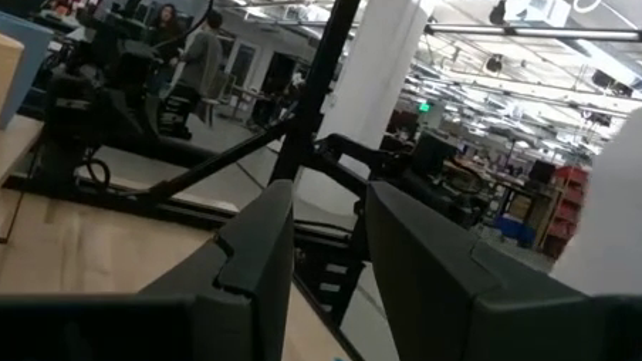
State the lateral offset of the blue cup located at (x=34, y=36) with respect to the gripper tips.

left by 24.6 cm

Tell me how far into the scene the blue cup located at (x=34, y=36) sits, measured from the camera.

42.1 cm

